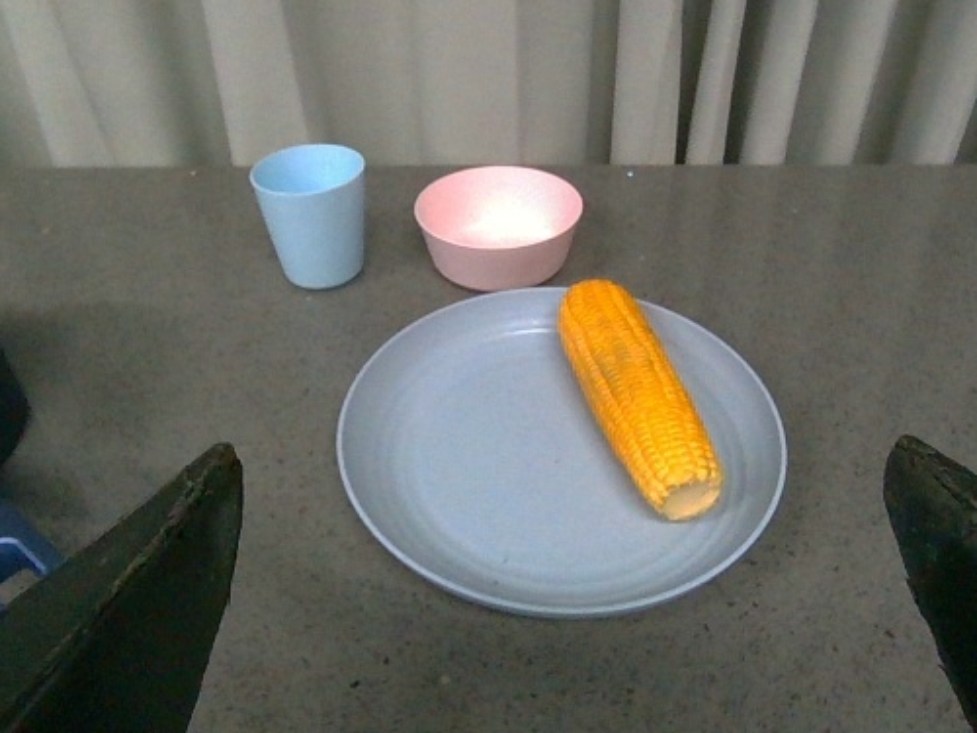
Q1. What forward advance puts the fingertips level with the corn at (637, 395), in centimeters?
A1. 23.1 centimeters along the approach axis.

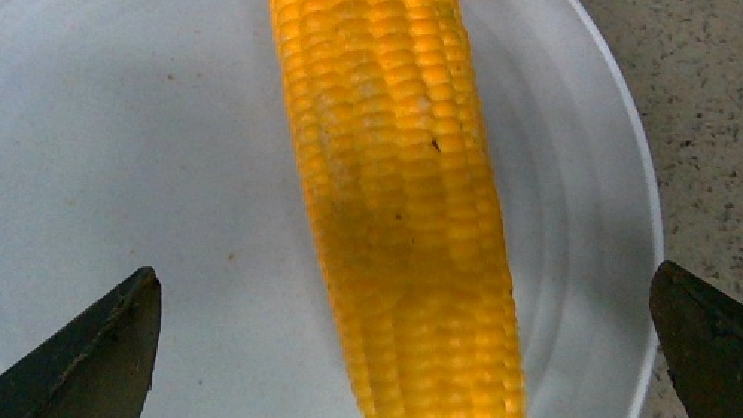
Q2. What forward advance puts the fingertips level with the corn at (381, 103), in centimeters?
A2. 4.4 centimeters along the approach axis.

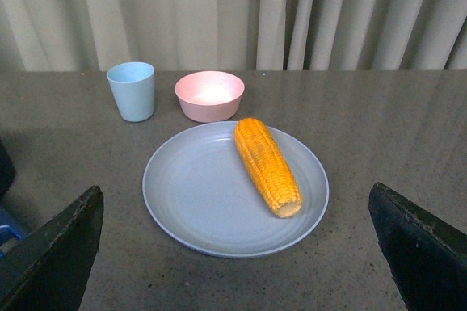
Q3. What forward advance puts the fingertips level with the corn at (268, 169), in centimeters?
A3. 22.6 centimeters along the approach axis.

